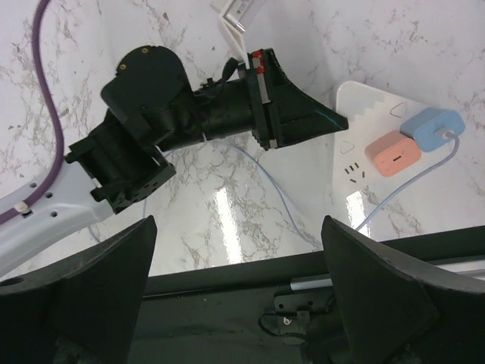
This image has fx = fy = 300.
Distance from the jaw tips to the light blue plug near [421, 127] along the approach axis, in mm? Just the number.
146
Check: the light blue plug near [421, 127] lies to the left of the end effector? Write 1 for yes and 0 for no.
0
